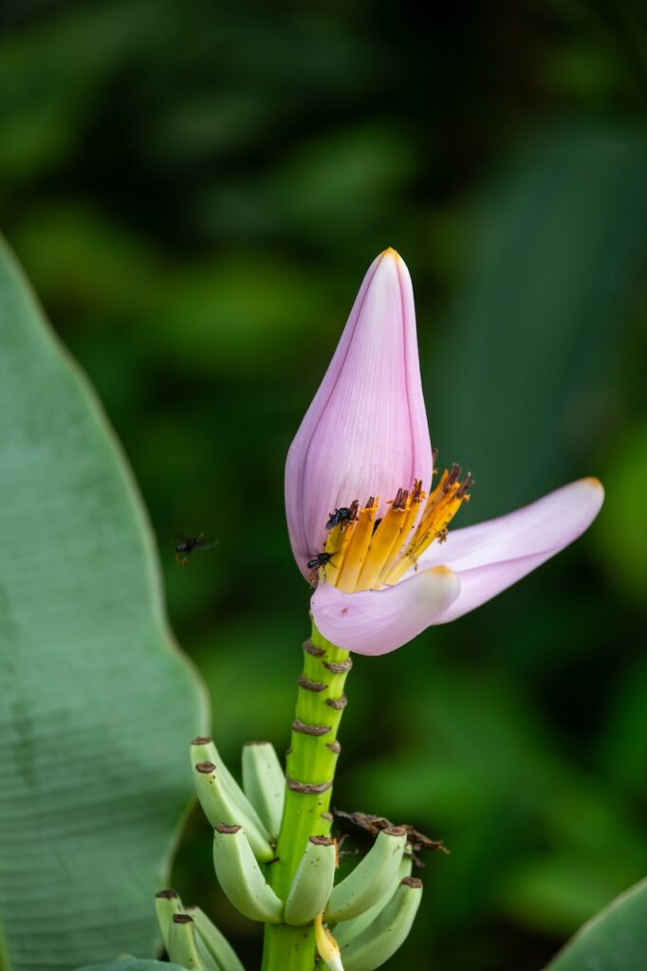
Q: How wide should I open the fingers to get around the unripe banana fruit seen at (x=229, y=809)?
A: 0.6 inches
Q: Is the banana flower seen at (x=397, y=493) more than 2 inches wide, edge to edge?
[A] No
[B] Yes
A: B
Q: Where along the depth axis is the dried brown debris on stem seen at (x=387, y=823), counting from the camera?
[A] 15.3 inches
[B] 25.1 inches
A: B
Q: How much jaw opening does the small green banana seen at (x=228, y=782) require?
A: 0.7 inches
